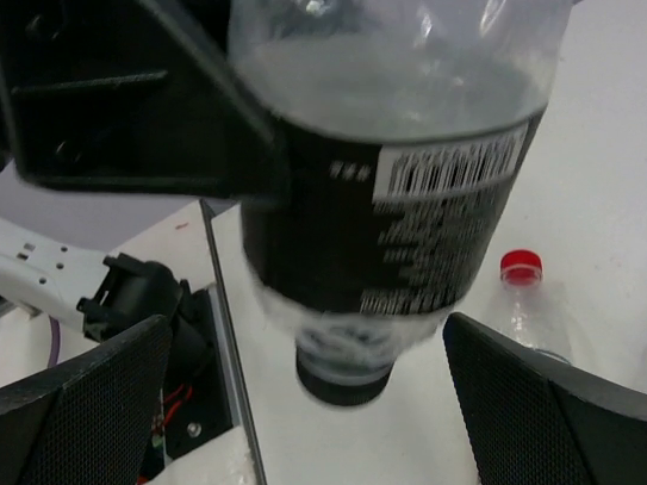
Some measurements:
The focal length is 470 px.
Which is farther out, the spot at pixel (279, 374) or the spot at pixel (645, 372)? the spot at pixel (279, 374)
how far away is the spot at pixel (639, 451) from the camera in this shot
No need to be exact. 6 centimetres
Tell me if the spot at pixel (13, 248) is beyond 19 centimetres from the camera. yes
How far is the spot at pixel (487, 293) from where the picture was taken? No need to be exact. 42 centimetres
